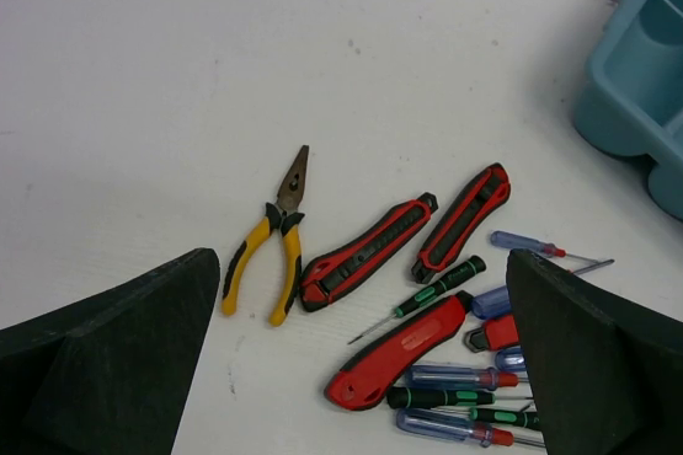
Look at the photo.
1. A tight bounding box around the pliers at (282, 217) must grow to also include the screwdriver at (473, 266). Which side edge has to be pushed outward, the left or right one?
right
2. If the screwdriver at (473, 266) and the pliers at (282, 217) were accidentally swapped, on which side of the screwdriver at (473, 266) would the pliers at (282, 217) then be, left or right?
right
